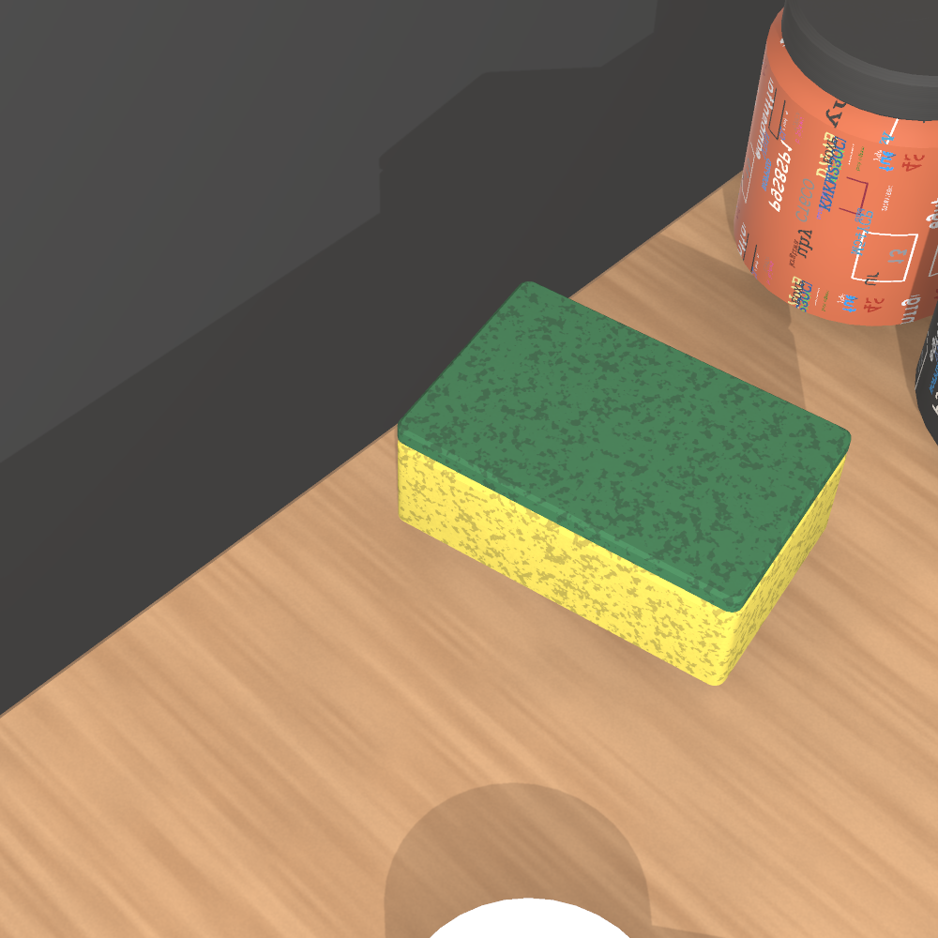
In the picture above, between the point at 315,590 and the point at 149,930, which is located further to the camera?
the point at 315,590

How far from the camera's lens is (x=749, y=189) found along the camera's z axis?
0.546 m

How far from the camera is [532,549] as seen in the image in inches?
18.81

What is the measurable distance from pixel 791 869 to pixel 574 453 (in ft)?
0.374

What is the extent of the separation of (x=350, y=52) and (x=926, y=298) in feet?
0.690

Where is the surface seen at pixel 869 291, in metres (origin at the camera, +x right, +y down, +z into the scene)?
(0.115, -0.051, 0.537)

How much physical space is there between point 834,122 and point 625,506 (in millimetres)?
123

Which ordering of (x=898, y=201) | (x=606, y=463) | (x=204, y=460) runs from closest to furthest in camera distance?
(x=606, y=463) < (x=898, y=201) < (x=204, y=460)

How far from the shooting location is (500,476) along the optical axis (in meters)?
0.466

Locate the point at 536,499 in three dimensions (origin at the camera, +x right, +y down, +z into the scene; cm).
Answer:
(1.7, 0.8, 46.3)

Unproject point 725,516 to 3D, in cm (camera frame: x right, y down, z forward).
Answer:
(6.3, 1.2, 46.0)

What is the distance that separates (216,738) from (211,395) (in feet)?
0.786

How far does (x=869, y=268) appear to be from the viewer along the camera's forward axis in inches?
20.86

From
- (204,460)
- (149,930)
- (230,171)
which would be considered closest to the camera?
(149,930)

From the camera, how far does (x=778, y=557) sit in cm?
46.2

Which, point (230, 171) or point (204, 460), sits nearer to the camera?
point (230, 171)

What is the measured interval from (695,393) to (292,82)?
202 millimetres

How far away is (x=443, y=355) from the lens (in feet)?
2.592

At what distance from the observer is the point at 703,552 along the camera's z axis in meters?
0.453

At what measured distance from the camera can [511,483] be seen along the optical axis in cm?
46.5

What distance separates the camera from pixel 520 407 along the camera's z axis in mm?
481

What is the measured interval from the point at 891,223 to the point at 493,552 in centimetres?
14.4

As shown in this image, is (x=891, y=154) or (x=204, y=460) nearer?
(x=891, y=154)
